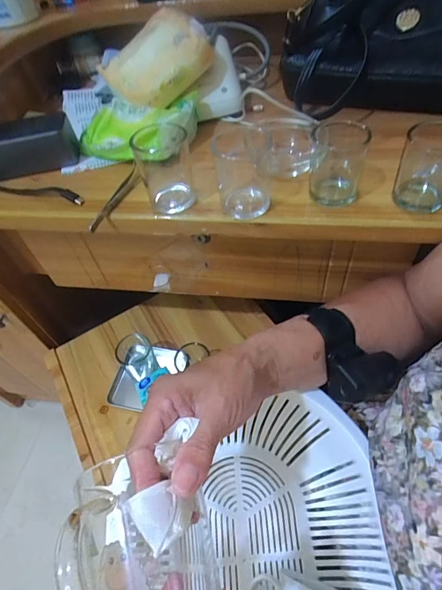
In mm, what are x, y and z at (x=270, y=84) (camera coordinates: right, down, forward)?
(80, -337, 549)

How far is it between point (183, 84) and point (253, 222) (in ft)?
0.737

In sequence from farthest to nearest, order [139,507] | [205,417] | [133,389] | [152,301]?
[152,301], [133,389], [205,417], [139,507]

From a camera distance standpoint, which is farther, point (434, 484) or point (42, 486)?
point (42, 486)

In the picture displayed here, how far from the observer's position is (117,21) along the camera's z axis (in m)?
0.570

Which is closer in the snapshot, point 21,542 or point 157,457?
point 157,457

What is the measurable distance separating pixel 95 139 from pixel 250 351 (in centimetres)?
32.3

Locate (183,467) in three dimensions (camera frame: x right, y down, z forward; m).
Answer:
(-0.024, 0.109, 0.239)

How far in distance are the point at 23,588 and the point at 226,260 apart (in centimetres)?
80.3

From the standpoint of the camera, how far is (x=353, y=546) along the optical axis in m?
0.370

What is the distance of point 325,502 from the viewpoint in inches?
15.97

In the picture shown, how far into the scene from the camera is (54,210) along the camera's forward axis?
40.0 centimetres

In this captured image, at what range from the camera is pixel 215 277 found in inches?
19.16

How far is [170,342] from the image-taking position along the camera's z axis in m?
0.620

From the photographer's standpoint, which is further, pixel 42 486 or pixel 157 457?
pixel 42 486

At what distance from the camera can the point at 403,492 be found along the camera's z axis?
12.03 inches

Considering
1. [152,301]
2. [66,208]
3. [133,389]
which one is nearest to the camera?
[66,208]

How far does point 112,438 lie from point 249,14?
67.0 centimetres

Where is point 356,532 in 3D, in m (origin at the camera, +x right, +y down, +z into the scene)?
(0.134, 0.232, 0.368)

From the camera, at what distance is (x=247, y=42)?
1.791 ft

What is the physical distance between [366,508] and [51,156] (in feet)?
1.687

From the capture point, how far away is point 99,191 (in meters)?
0.408
